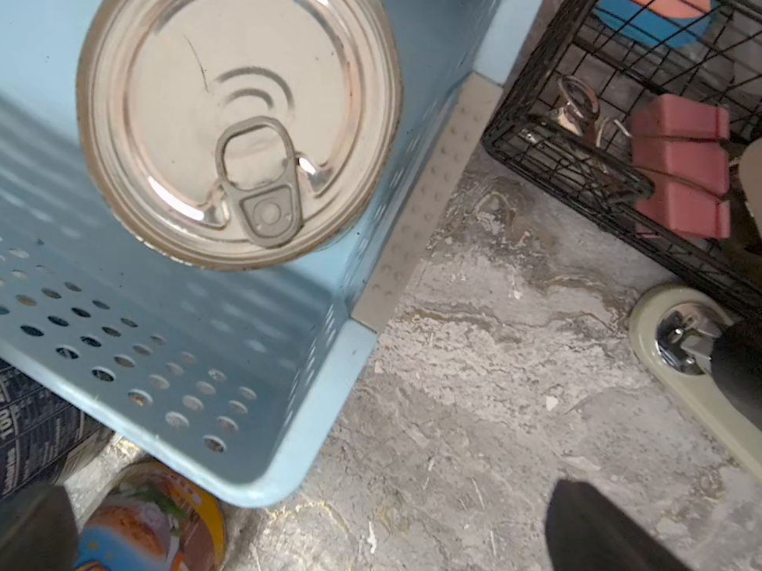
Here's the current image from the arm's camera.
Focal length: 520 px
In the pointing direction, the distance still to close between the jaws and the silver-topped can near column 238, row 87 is 7.7 cm.
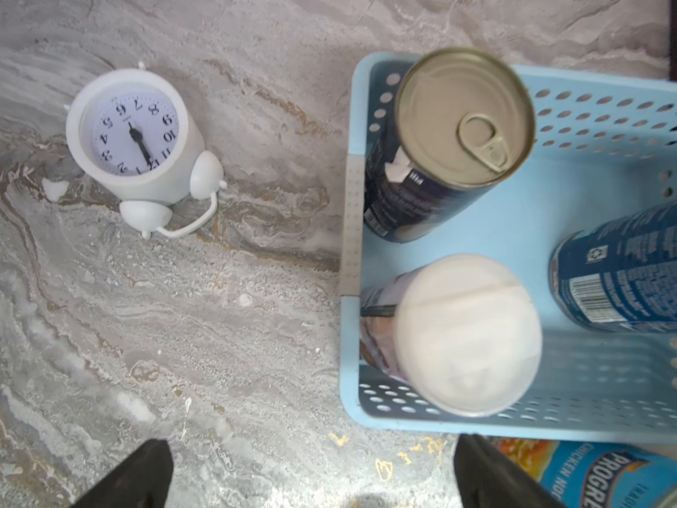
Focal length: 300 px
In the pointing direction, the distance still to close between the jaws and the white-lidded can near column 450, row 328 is 4.3 cm.
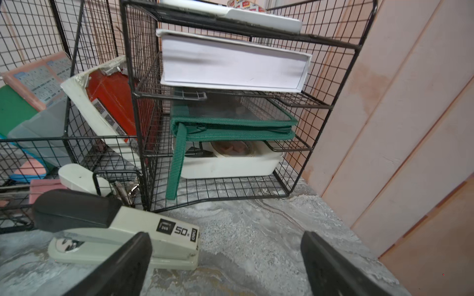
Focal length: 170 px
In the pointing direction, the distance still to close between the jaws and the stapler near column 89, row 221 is 3.7 cm.
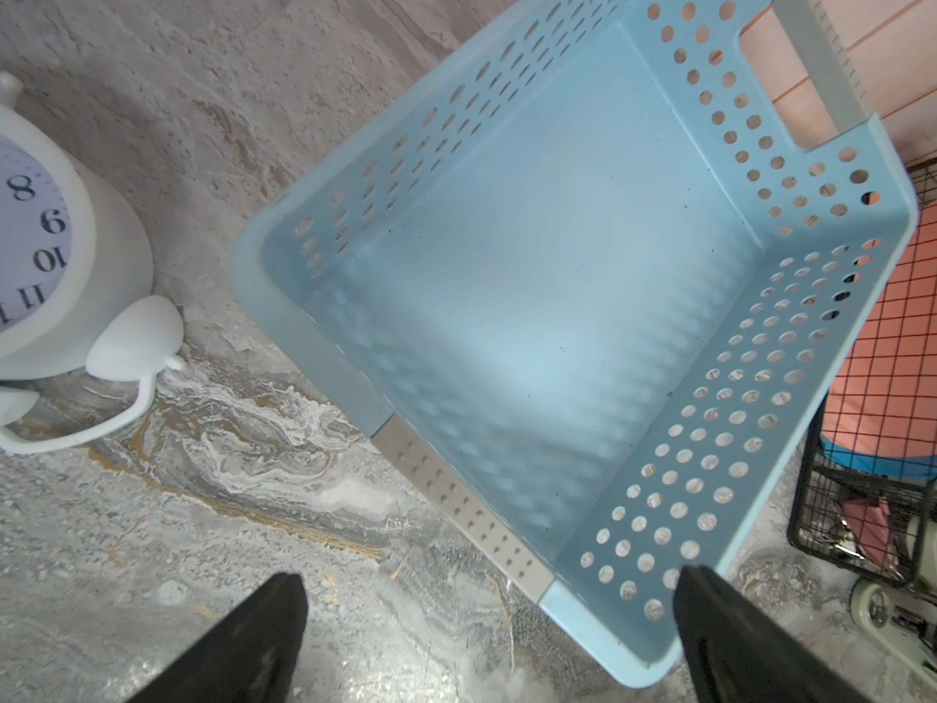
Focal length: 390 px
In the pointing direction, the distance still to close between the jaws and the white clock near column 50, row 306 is 6.1 cm.
